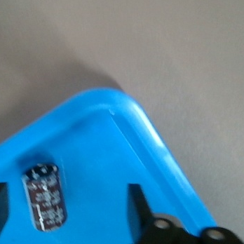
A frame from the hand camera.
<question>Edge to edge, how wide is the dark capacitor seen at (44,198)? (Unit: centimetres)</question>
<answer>That'd be about 2.7 cm.</answer>
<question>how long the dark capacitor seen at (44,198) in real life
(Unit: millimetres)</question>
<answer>Around 54 mm long.</answer>
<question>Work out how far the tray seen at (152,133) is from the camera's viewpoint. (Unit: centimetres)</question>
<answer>19.5 cm or so.</answer>
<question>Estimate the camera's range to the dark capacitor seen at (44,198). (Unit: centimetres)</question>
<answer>I'd estimate 20.7 cm.</answer>
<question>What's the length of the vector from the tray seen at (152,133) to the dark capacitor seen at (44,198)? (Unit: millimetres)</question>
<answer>It comes to 95 mm.</answer>
